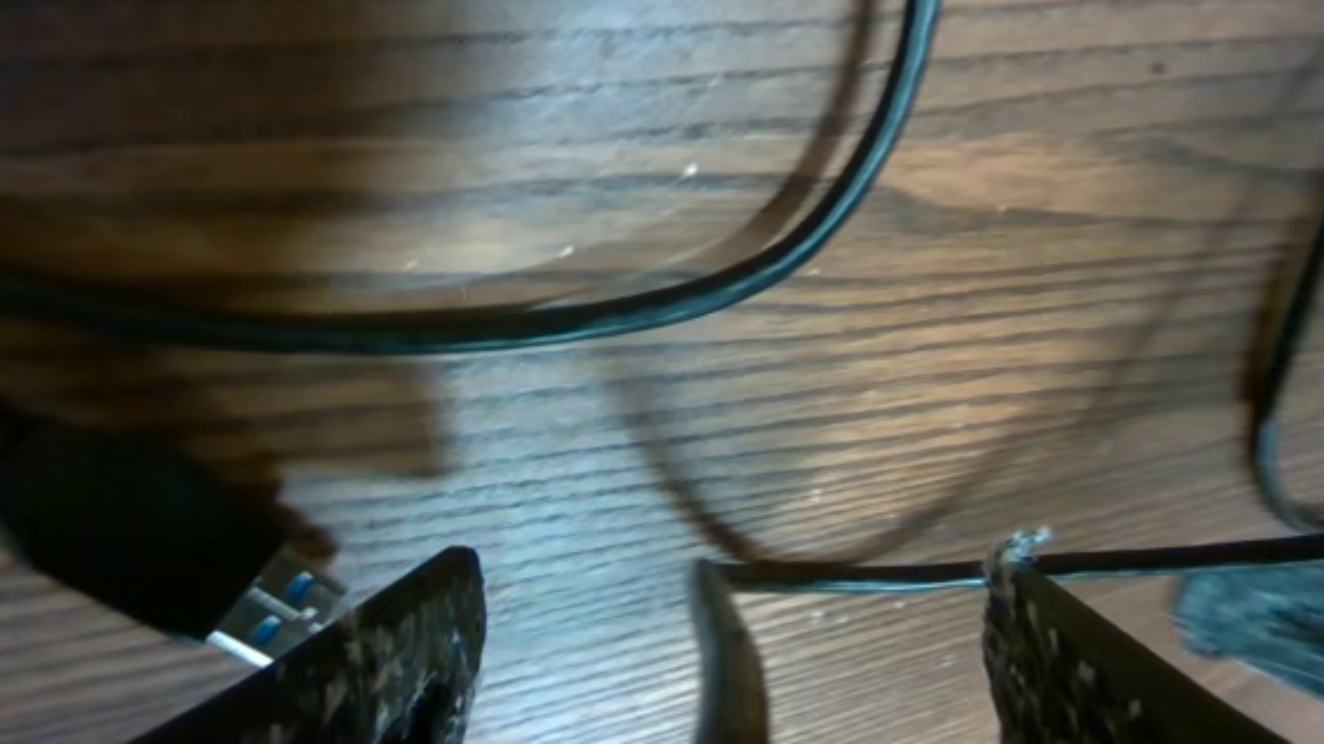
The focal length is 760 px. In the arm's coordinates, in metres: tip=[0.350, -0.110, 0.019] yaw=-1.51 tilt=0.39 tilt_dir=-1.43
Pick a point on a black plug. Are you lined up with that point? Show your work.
Black plug: pixel (122, 522)
Going straight down, the gripper lands at: (668, 465)
Gap right in the image ≈ -0.068 m
Gap up in the image ≈ 0.012 m (measured parallel to the ground, though from here the point appears below the landing spot)
Image right, in the arm's axes = (cos(yaw), sin(yaw)) = (cos(-1.51), sin(-1.51)) = (0.061, -0.998)
Image up, in the arm's axes = (-sin(yaw), cos(yaw)) = (0.998, 0.061)
Move = gap right * image right + gap up * image up = -0.068 * (0.061, -0.998) + 0.012 * (0.998, 0.061) = (0.008, 0.069) m
Goal = tip + move = (0.350, -0.110) + (0.008, 0.069) = (0.358, -0.041) m
Distance to move = sqrt(0.008^2 + 0.069^2) = 0.069 m
Lined up (within 0.02 m)? 0.069 >= 0.02, so no
